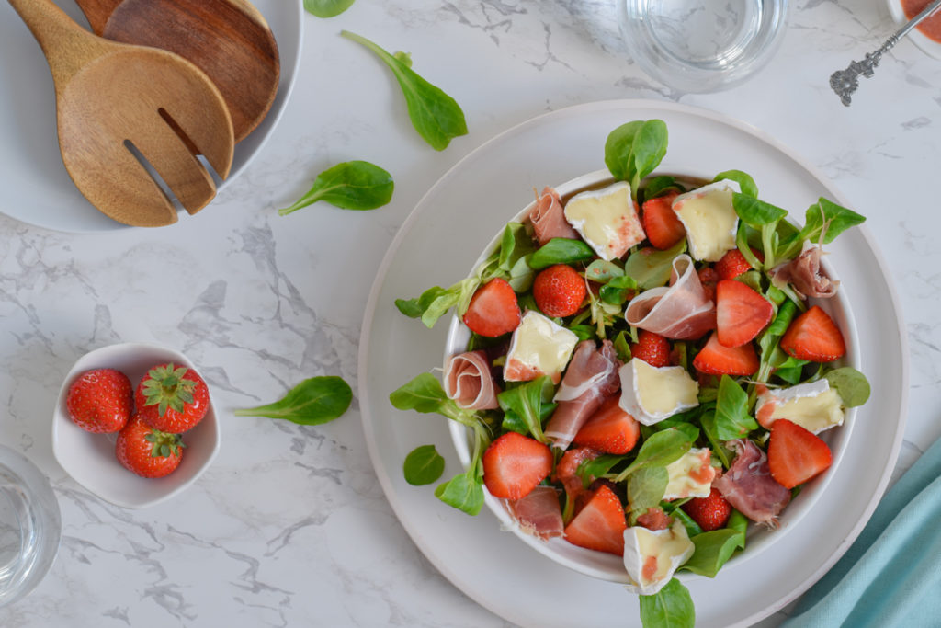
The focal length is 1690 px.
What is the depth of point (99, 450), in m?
0.83
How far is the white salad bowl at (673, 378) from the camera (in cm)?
77.4
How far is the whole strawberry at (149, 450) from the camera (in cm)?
82.5
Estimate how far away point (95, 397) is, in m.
0.82
